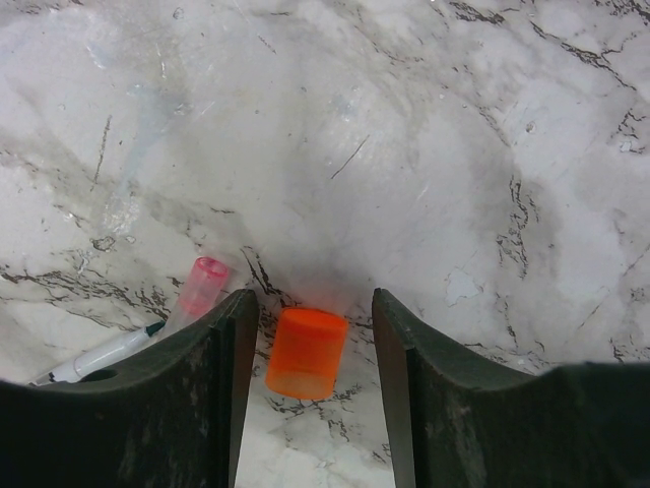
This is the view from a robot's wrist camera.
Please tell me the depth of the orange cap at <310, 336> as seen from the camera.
That's 15 cm.

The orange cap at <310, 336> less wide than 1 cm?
no

